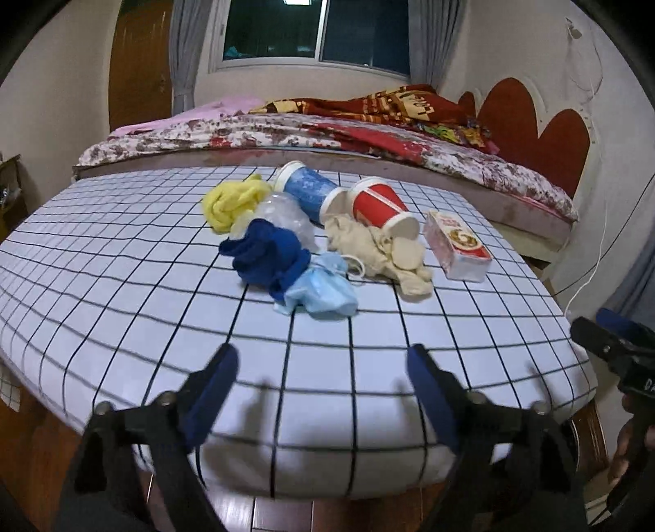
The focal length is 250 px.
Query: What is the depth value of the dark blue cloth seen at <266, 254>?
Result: about 0.190 m
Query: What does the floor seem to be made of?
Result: The floor seems to be made of wood.
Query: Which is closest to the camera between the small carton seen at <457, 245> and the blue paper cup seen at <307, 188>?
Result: the small carton
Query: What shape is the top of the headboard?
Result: The top of the headboard is curved into rounded arches.
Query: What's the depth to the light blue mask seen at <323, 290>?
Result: about 0.187 m
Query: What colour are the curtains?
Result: Grey
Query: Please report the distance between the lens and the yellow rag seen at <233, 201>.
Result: about 0.255 m
